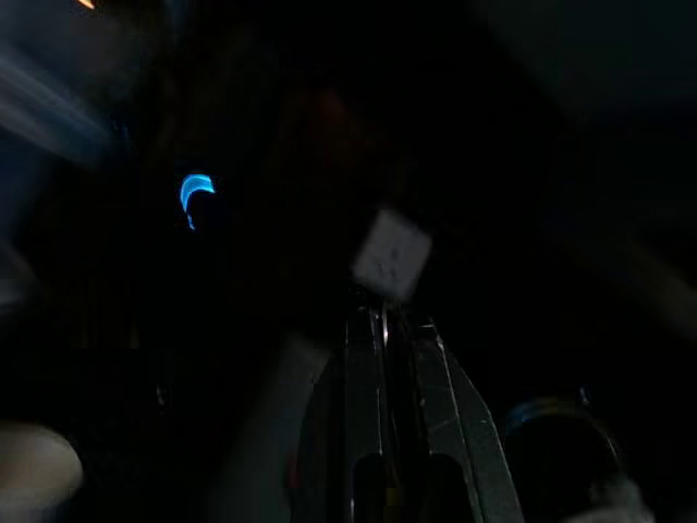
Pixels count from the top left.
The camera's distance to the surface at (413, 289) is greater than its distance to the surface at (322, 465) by 0.441 metres.
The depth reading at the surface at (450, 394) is 0.075 metres.
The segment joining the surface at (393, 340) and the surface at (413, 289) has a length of 0.424 metres.
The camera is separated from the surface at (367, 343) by 0.089 metres.
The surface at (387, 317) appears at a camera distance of 0.100 metres.
